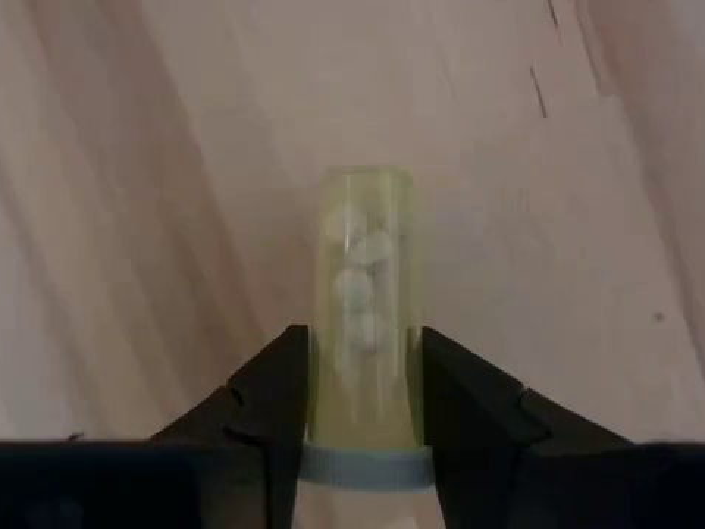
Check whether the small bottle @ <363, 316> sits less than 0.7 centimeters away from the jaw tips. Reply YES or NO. NO
